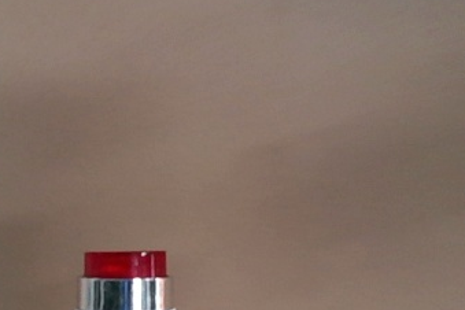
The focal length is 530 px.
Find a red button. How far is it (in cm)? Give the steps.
Position in the image: (109, 262)
Opposite edges: (85, 264), (165, 264)
Span in pixels = 165 − 85 = 80 px
True span ≈ 2.3 cm
Distance from the camera = focal length × true span ÷ span in pixels = 530 × 2.3 ÷ 80 = 15.2 cm
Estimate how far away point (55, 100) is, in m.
0.240
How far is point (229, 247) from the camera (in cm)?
26.6
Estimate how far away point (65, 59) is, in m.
0.234
